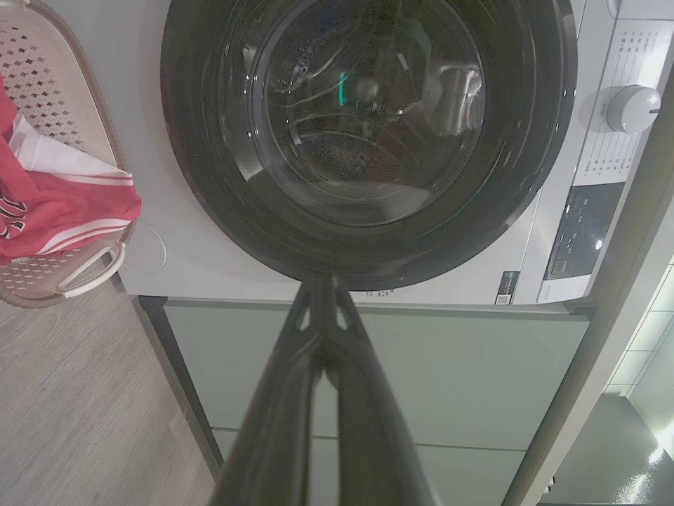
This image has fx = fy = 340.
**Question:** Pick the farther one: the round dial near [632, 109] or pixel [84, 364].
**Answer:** pixel [84, 364]

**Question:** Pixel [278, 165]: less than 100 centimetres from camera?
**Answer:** yep

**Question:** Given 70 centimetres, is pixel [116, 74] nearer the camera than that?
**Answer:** yep

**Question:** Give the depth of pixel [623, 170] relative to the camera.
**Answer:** roughly 48.3 centimetres

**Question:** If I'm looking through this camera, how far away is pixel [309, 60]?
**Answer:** roughly 47.6 centimetres

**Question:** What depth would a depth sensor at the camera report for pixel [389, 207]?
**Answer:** roughly 53.0 centimetres

